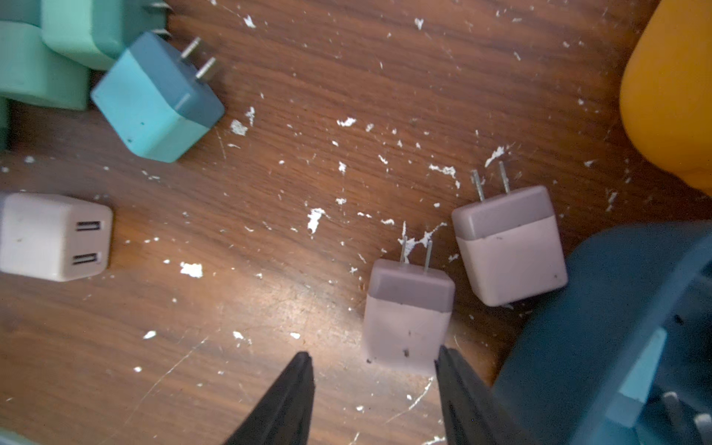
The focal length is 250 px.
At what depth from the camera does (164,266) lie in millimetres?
164

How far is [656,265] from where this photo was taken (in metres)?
0.083

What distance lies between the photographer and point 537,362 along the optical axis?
11.3cm

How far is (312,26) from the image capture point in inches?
6.28

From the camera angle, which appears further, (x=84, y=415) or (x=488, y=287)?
(x=84, y=415)

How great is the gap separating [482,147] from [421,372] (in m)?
0.122

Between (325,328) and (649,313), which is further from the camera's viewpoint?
(325,328)

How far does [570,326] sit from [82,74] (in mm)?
295

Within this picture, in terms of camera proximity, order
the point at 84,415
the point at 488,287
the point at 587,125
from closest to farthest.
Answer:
the point at 488,287
the point at 587,125
the point at 84,415

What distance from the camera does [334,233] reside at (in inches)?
6.15

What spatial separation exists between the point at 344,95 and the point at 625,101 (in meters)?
0.146

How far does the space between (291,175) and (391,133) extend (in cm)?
6.8

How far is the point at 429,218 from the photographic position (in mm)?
152

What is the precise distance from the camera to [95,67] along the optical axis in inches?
6.02

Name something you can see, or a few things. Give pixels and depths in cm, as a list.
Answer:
- dark teal bin (601, 300): 9.7 cm

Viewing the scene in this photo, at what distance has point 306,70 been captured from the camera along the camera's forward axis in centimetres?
15.9

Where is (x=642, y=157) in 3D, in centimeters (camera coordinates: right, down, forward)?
(15.7, -3.5, 14.2)

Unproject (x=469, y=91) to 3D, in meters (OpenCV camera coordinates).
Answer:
(0.062, -0.075, 0.151)
